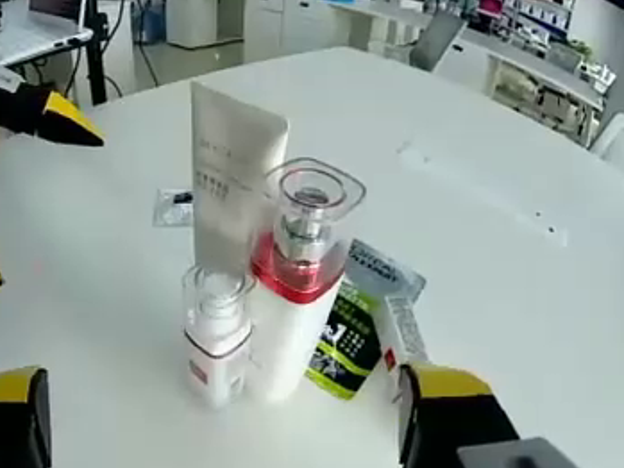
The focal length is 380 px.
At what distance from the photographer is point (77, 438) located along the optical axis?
185 mm

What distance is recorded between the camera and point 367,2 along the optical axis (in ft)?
8.661

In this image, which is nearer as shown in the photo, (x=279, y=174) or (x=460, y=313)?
(x=279, y=174)

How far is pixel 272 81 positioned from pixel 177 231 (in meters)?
0.493

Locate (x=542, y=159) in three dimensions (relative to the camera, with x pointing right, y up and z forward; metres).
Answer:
(0.493, 0.137, 0.674)

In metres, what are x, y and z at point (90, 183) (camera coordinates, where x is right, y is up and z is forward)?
(-0.259, 0.058, 0.386)

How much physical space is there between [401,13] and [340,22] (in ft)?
1.657

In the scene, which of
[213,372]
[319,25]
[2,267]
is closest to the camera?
[213,372]

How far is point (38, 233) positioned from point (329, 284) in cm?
31.4

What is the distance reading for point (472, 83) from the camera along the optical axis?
2059 mm

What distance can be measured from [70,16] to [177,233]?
0.452 meters

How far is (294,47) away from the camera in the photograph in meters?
2.661

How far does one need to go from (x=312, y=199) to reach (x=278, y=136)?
0.096 feet

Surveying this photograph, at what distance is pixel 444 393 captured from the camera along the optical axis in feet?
0.290

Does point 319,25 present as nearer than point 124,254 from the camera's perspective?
No

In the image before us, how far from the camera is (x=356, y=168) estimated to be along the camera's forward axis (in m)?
0.503

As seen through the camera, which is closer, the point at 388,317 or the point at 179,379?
the point at 179,379

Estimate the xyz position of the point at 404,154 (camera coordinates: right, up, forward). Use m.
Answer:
(0.146, 0.118, 0.562)

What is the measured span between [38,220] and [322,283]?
1.084ft

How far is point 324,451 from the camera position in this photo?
222 millimetres

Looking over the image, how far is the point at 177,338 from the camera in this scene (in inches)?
10.45

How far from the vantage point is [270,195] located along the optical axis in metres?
0.164

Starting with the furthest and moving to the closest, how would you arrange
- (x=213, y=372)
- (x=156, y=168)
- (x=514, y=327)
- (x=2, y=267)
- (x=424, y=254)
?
1. (x=156, y=168)
2. (x=424, y=254)
3. (x=514, y=327)
4. (x=2, y=267)
5. (x=213, y=372)
